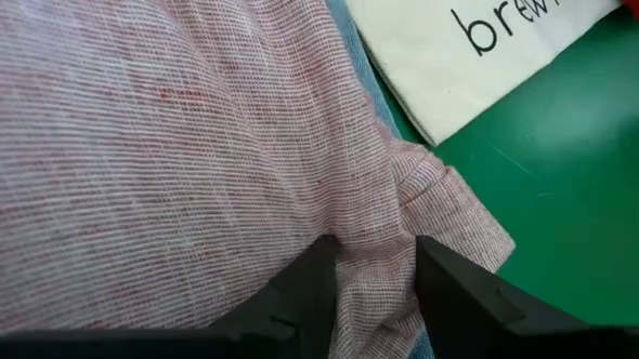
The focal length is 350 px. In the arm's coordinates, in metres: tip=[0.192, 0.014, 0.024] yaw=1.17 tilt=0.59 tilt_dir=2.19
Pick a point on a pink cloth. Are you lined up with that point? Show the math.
Pink cloth: pixel (373, 221)
Going straight down, the gripper lands at: (375, 254)
Error right in the picture ≈ -0.002 m
Error up in the picture ≈ 0.010 m
Picture right, in the arm's axes = (cos(yaw), sin(yaw)) = (cos(1.17), sin(1.17)) = (0.390, 0.921)
Picture up, in the arm's axes = (-sin(yaw), cos(yaw)) = (-0.921, 0.390)
Move = error right * picture right + error up * picture up = -0.002 * (0.390, 0.921) + 0.010 * (-0.921, 0.390) = (-0.010, 0.002) m
New position = tip + move = (0.192, 0.014) + (-0.010, 0.002) = (0.182, 0.016) m
Distance to move = sqrt((-0.010)^2 + 0.002^2) = 0.010 m
Lined up (within 0.02 m)? 0.010 < 0.02, so yes
